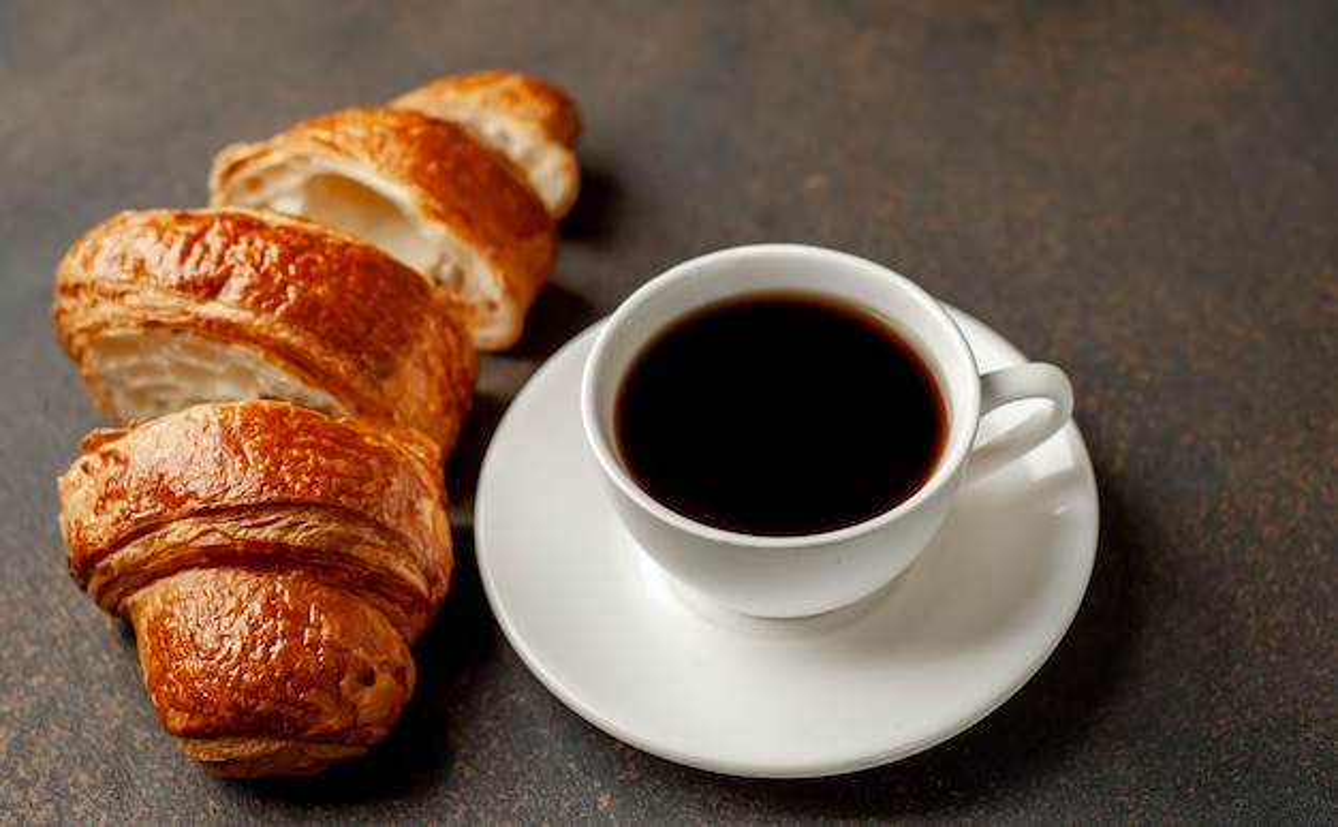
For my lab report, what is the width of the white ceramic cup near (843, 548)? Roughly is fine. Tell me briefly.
10 centimeters

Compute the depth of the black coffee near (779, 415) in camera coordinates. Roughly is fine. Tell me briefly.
Close to 48 centimeters.

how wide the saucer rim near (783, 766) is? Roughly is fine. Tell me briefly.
Just about 13 centimeters.

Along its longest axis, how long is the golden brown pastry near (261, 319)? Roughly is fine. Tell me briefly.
It measures roughly 10 centimeters.

